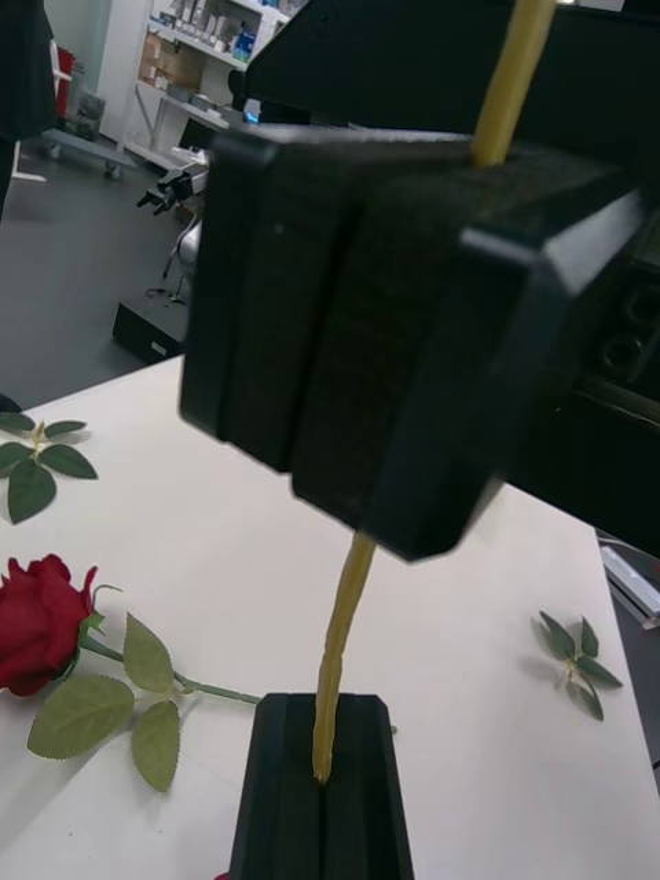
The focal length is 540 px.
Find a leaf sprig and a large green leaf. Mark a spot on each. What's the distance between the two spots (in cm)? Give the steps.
Leaf sprig: at (583, 674), depth ≈ 58.0 cm
Large green leaf: at (79, 712), depth ≈ 31.8 cm
Offset in the image plane ≈ 43.6 cm
Depth offset = 58.0 − 31.8 = 26.2 cm
Distance = √(offset in the image plane² + depth offset²) = √(43.6² + 26.2²) = 50.9 cm
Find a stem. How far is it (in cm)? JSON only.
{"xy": [88, 642], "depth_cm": 36.0}
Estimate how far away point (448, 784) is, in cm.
40.8
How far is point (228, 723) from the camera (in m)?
0.379
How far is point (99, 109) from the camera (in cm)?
547.3
